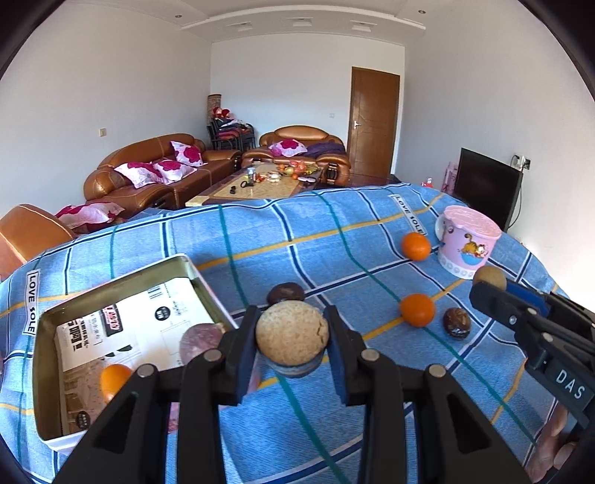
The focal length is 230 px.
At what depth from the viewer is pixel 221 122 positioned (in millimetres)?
3167

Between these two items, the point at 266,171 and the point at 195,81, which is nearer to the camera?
the point at 266,171

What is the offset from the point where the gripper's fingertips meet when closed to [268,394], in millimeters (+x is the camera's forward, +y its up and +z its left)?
(22, -72, 17)

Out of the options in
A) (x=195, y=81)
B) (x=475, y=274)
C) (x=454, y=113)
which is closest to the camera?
(x=475, y=274)

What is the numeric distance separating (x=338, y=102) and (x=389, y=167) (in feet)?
5.036

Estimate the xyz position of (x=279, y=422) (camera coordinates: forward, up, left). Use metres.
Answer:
(0.131, -0.120, 0.008)

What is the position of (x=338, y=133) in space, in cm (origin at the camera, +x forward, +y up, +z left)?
(355.0, 213.6, -83.7)

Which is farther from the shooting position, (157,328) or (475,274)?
(157,328)

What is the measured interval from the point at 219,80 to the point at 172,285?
4.551 metres

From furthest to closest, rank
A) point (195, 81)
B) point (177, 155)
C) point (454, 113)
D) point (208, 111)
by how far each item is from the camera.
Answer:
point (208, 111) → point (195, 81) → point (177, 155) → point (454, 113)

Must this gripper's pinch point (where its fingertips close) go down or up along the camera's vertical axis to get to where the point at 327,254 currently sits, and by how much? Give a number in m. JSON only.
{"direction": "up", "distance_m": 0.036}

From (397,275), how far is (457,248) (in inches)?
4.20

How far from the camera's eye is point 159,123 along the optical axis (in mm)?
2338

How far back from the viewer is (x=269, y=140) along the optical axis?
10.859ft

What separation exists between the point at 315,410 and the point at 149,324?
0.583ft

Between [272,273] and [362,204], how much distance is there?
0.189 meters

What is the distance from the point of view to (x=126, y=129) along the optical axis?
1.844 meters

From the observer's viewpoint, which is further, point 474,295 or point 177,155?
point 177,155

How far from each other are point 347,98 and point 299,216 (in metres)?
4.038

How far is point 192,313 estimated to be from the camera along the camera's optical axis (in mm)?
214

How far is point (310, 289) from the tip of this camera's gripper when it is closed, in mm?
127

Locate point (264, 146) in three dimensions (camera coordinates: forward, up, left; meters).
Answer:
(3.272, 1.696, 0.414)

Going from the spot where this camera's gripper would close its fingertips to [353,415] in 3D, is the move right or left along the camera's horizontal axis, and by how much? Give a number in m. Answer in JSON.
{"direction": "right", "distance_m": 0.047}

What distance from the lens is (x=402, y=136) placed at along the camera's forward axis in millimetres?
3242

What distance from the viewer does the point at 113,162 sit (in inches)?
63.72

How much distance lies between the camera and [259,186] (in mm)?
1595

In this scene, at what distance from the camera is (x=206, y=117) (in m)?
3.377
